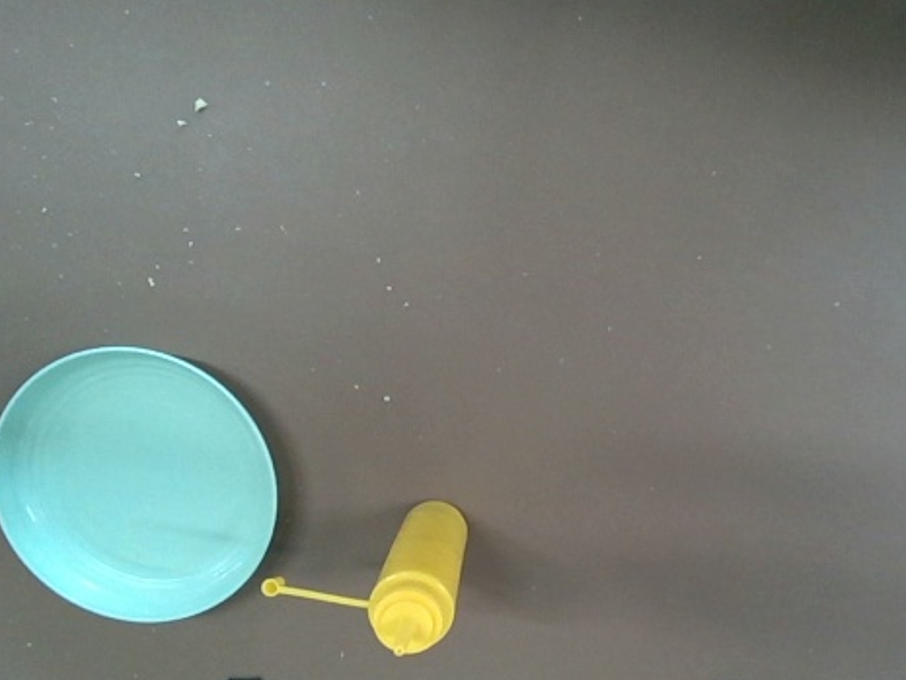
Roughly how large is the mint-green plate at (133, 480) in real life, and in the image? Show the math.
Actual span ≈ 19.8 cm
Opposite edges: (29, 379), (237, 587)
Span in the image = √((237 − 29)² + (587 − 379)²) = 294 px
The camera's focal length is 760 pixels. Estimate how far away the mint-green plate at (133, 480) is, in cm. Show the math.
Distance from the camera = focal length × actual span ÷ span in the image = 760 × 19.8 ÷ 294 = 51.2 cm
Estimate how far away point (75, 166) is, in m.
0.503
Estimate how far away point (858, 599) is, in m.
0.567
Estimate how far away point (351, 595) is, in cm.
56.4
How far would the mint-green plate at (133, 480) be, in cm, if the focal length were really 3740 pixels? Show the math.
Distance from the camera = focal length × actual span ÷ span in the image = 3740 × 19.8 ÷ 294 = 251.9 cm
